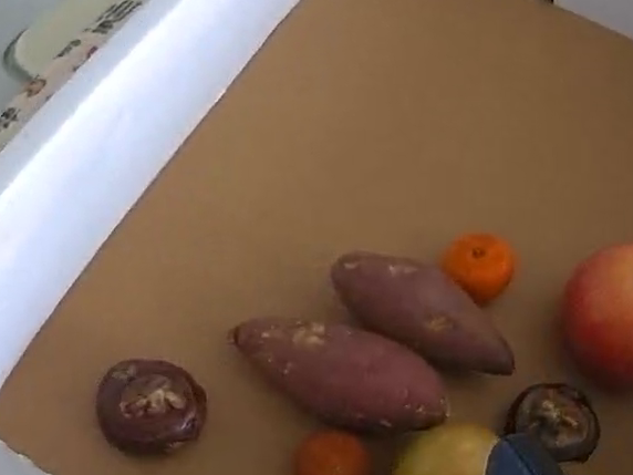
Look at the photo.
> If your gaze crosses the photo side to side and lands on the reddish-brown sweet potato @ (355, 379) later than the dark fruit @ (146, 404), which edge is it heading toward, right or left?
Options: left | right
right
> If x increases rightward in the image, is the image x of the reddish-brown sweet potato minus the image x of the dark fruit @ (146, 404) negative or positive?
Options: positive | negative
positive
